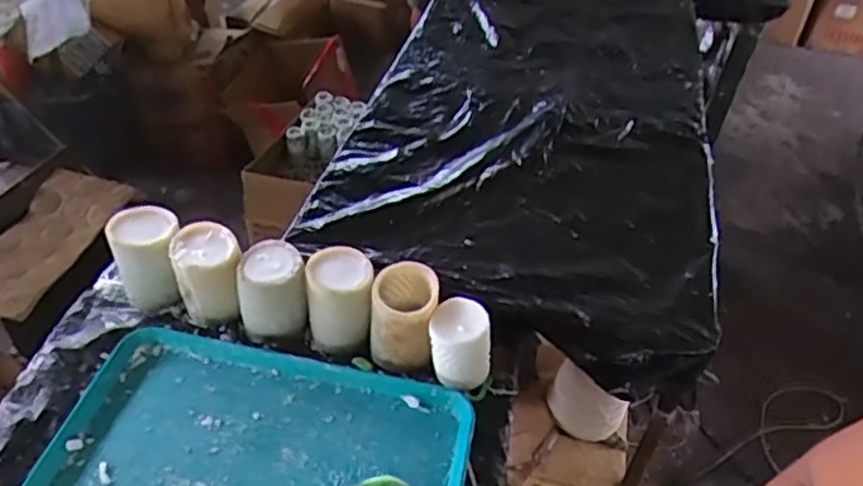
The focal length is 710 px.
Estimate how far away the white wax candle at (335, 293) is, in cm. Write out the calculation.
Edges: (339, 245), (339, 354)
Physical span ≈ 13.8 cm
Span in the image = 354 - 245 = 109 px
Distance from the camera = focal length * physical span / span in the image = 710 * 13.8 / 109 = 89.9 cm
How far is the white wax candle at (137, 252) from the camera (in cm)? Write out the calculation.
Edges: (143, 205), (143, 312)
Physical span ≈ 14.1 cm
Span in the image = 312 - 205 = 107 px
Distance from the camera = focal length * physical span / span in the image = 710 * 14.1 / 107 = 93.6 cm
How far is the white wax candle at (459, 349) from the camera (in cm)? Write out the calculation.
Edges: (459, 296), (459, 390)
Physical span ≈ 11.5 cm
Span in the image = 390 - 296 = 94 px
Distance from the camera = focal length * physical span / span in the image = 710 * 11.5 / 94 = 86.9 cm
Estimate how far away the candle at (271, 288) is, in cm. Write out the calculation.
Edges: (271, 239), (271, 337)
Physical span ≈ 12.5 cm
Span in the image = 337 - 239 = 98 px
Distance from the camera = focal length * physical span / span in the image = 710 * 12.5 / 98 = 90.6 cm
